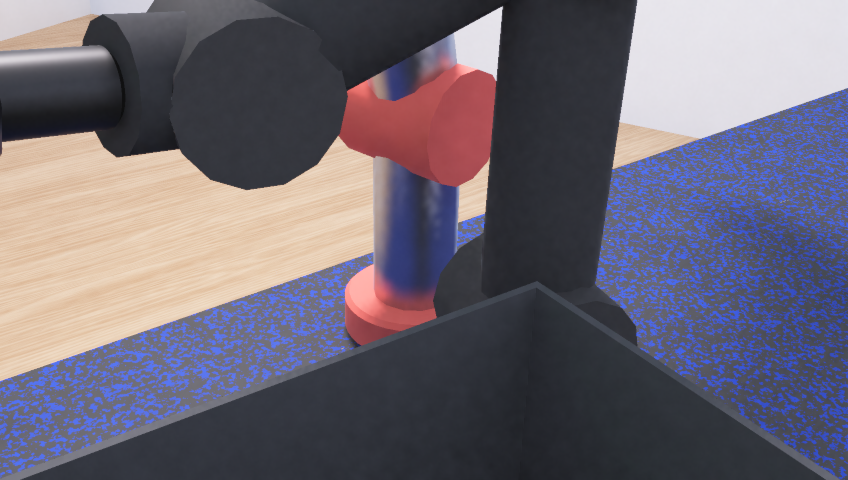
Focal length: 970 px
Distance of point (383, 298) relative to point (433, 112)?
[A] 18.5 cm
[B] 9.8 cm
[C] 5.2 cm
[D] 34.9 cm
-> A
Distance of point (420, 322) relative to point (296, 57)?
[A] 193.3 cm
[B] 109.0 cm
[C] 61.5 cm
[D] 34.7 cm
-> D
Distance of point (252, 449) relative to point (400, 319)?
[A] 55.7 cm
[B] 120.1 cm
[C] 81.8 cm
[D] 37.9 cm
-> D
What's the distance to point (383, 298) from the camera position?
[A] 40.7 cm
[B] 79.6 cm
-> B
